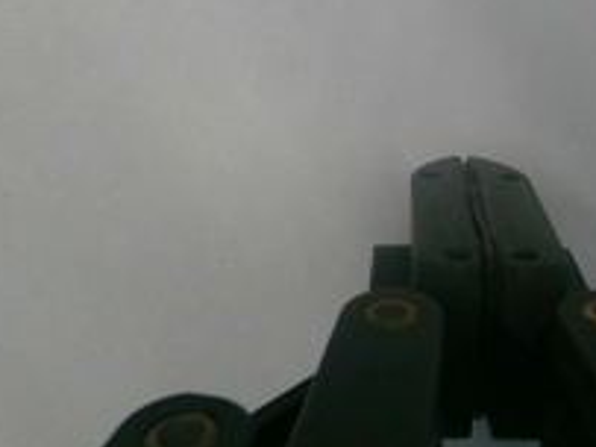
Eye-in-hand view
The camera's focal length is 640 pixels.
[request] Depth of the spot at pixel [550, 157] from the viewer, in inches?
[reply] ~4.5 in
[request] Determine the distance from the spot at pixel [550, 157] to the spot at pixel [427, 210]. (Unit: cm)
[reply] ~4.1 cm
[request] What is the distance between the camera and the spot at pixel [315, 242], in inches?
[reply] ~5.0 in
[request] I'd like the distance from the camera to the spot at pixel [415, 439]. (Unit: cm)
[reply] ~5.5 cm
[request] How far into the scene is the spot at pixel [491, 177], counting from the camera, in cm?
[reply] ~10.1 cm
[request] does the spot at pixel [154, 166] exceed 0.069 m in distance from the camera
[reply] Yes
